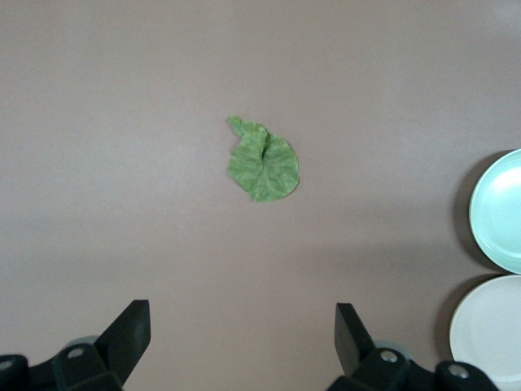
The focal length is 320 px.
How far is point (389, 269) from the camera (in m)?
0.51
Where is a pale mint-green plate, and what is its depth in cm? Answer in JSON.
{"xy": [496, 195], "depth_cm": 49.0}
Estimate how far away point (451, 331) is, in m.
0.49
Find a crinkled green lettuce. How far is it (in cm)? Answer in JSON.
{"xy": [263, 166], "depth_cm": 50.3}
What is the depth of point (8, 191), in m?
0.52
